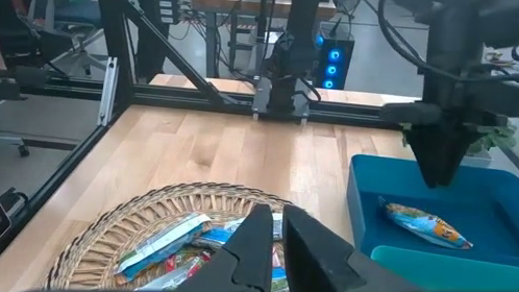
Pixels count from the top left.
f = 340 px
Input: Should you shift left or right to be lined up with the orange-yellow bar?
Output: right
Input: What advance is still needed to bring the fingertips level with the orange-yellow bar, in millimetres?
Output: ~322 millimeters
